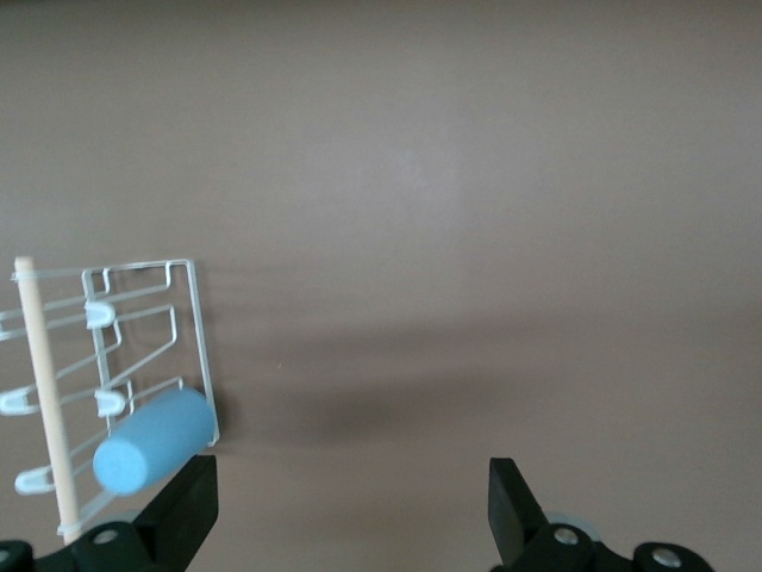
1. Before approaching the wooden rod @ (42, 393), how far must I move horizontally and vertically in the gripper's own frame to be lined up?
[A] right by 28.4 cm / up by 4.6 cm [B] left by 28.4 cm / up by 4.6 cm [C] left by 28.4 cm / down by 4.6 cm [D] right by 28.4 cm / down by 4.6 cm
C
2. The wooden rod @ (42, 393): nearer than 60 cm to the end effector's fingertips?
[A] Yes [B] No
A
